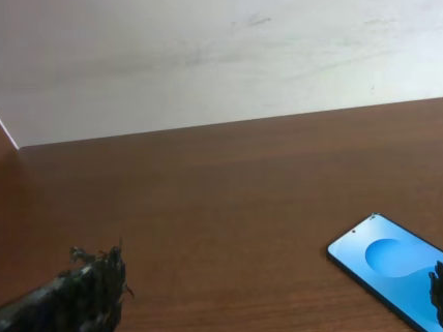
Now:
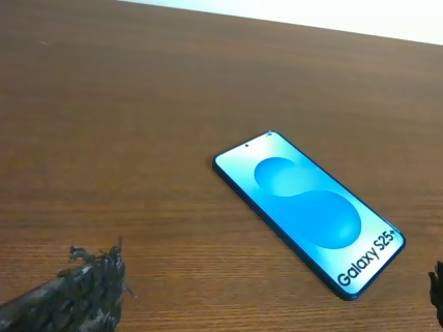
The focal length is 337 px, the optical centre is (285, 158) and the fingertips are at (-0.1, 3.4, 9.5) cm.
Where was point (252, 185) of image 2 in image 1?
[365, 269]
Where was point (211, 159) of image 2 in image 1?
[324, 249]
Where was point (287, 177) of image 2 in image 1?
[396, 257]
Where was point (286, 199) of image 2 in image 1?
[400, 279]
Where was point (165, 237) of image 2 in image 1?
[296, 326]
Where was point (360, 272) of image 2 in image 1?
out of view
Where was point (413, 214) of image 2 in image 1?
out of view
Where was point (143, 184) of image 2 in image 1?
[270, 279]
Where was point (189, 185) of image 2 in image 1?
[309, 276]
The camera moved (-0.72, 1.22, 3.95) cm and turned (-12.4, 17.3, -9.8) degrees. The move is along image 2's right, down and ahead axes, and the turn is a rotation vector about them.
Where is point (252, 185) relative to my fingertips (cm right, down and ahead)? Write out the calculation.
Same point in image 1: (365, 269)
Lens distortion: small
With the camera's turn undone = (365, 269) rotated by (12.4, -17.3, 9.8) degrees = (248, 194)
Disparity in y = 194 - 185 = 9 px, too small to triangulate
Depth ~ 27.5 cm
Right of the camera = (x - centre x) * depth / focal length = (252 - 285) * 27.5 / 337 = -2.7 cm
Down from the camera = (y - centre y) * depth / focal length = (185 - 158) * 27.5 / 337 = 2.2 cm
Offset = (right, down, depth) - fingertips = (-2.7, 2.2, 27.5) - (-0.1, 3.4, 9.5) = (-2.6, -1.2, 18.0) cm
Is that point where the fingertips would close? no
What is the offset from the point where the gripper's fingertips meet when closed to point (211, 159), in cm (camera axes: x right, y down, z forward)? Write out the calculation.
Same point in image 1: (324, 249)
Lens distortion: small
With the camera's turn undone = (324, 249) rotated by (12.4, -17.3, 9.8) degrees = (212, 171)
Disparity in y = 171 - 159 = 12 px
Pixels from centre = 171 - 158 = 13 px
Depth = (focal length * move down - pixels from centre * move ahead) / disparity = (337 * 1.22 - 13 * 3.95) / 12 = (411.14 - 51.35) / 12 = 359.79 / 12 = 30.0 cm
Right of the camera = (x - centre x) * depth / focal length = (211 - 285) * 30.0 / 337 = -6.6 cm
Down from the camera = (y - centre y) * depth / focal length = (159 - 158) * 30.0 / 337 = 0.1 cm
Offset = (right, down, depth) - fingertips = (-6.6, 0.1, 30.0) - (-0.1, 3.4, 9.5) = (-6.5, -3.3, 20.5) cm
Is that point where the fingertips would close? no
